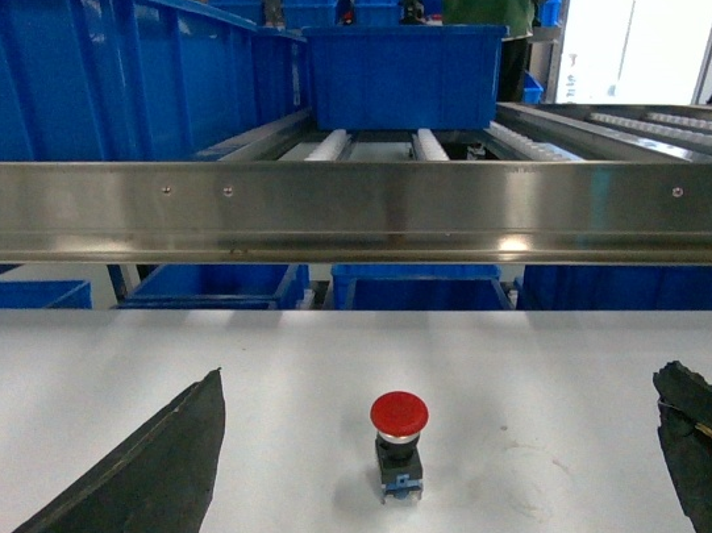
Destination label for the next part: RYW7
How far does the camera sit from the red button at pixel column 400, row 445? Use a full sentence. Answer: The red button at pixel column 400, row 445 sits 33.9 cm from the camera.
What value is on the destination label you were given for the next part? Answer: RYW7
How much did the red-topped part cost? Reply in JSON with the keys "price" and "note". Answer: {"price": null, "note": "The price can't be told from the photo."}
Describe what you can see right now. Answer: A small red-topped part with a dark lower section sits on a white surface between two dark gripper fingers, with a metal conveyor frame and blue bins behind it.
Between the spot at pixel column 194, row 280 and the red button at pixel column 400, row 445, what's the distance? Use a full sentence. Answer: From the spot at pixel column 194, row 280 to the red button at pixel column 400, row 445 it is 122.1 cm.
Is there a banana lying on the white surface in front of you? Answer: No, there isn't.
